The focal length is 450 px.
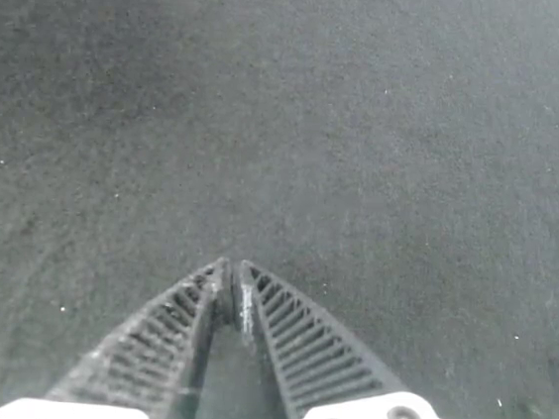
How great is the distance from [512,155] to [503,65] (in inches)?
2.38

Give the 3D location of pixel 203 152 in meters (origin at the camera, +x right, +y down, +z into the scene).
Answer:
(-0.032, -0.024, 0.190)

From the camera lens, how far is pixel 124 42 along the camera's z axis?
199mm

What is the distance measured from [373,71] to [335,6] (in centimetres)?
4.4

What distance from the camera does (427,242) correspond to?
0.205 m

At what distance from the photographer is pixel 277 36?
22.6 centimetres

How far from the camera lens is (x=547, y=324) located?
0.207 metres

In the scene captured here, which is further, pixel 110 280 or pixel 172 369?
pixel 110 280

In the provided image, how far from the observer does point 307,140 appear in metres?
0.208

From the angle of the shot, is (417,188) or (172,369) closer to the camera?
(172,369)

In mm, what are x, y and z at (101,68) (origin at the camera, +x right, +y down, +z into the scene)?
(-76, -60, 191)

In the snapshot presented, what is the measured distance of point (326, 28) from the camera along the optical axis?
238 millimetres

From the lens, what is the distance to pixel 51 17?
193mm

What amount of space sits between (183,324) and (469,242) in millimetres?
153

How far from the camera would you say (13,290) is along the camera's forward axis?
5.92 inches

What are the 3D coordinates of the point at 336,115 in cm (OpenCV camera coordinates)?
(2.8, -4.6, 21.8)

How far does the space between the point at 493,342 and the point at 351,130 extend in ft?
0.369

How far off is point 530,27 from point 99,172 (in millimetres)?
274

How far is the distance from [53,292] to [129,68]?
0.328ft

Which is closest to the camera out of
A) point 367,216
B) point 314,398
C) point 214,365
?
point 314,398

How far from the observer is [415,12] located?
262 mm

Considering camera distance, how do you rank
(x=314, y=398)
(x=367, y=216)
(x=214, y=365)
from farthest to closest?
(x=367, y=216), (x=214, y=365), (x=314, y=398)

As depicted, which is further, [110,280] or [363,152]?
[363,152]
